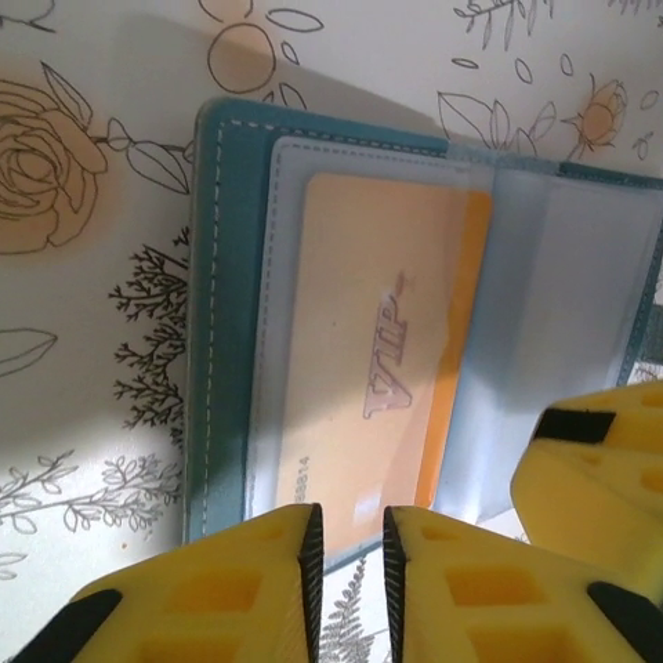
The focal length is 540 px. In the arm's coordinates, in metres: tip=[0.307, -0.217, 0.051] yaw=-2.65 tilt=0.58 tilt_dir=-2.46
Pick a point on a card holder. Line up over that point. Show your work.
Card holder: at (218, 318)
Spot straight below the gripper: (298, 471)
Offset right in the image: about -0.013 m
Offset up in the image: about 0.037 m
Image right, in the arm's axes = (cos(yaw), sin(yaw)) = (cos(-2.65), sin(-2.65)) = (-0.882, -0.472)
Image up, in the arm's axes = (-sin(yaw), cos(yaw)) = (0.472, -0.882)
Move = offset right * image right + offset up * image up = -0.013 * (-0.882, -0.472) + 0.037 * (0.472, -0.882) = (0.029, -0.026) m
Target = tip + move = (0.307, -0.217) + (0.029, -0.026) = (0.336, -0.243) m
Distance to move = sqrt(0.029^2 + (-0.026)^2) = 0.039 m
Lined up before the move (within 0.02 m)? 0.039 >= 0.02, so no
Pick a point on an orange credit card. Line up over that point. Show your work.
Orange credit card: at (375, 375)
Spot straight below the gripper: (298, 471)
Offset right in the image: about 0.021 m
Offset up in the image: about 0.016 m
Image right, in the arm's axes = (cos(yaw), sin(yaw)) = (cos(-2.65), sin(-2.65)) = (-0.882, -0.472)
Image up, in the arm's axes = (-sin(yaw), cos(yaw)) = (0.472, -0.882)
Move = offset right * image right + offset up * image up = 0.021 * (-0.882, -0.472) + 0.016 * (0.472, -0.882) = (-0.011, -0.024) m
Target = tip + move = (0.307, -0.217) + (-0.011, -0.024) = (0.296, -0.241) m
Distance to move = sqrt((-0.011)^2 + (-0.024)^2) = 0.026 m
Lined up before the move (within 0.02 m)? 0.026 >= 0.02, so no
